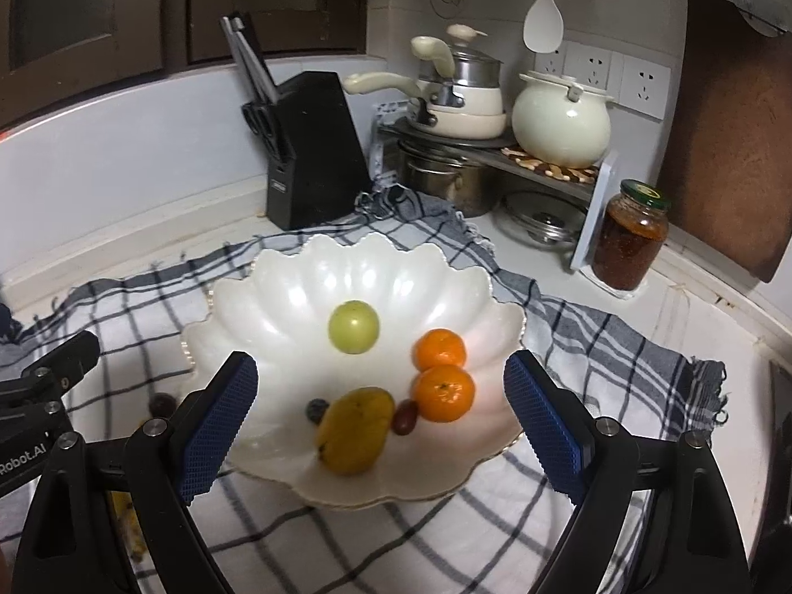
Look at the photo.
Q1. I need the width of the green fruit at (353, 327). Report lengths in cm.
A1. 4.7 cm.

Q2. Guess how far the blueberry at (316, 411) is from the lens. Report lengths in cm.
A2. 25.1 cm.

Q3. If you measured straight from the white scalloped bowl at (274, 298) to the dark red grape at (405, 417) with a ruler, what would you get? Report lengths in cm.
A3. 17.7 cm.

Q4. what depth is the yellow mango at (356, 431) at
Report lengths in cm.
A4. 21.6 cm.

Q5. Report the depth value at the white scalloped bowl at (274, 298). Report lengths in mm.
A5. 341 mm.

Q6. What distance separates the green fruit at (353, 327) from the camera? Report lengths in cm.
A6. 30.2 cm.

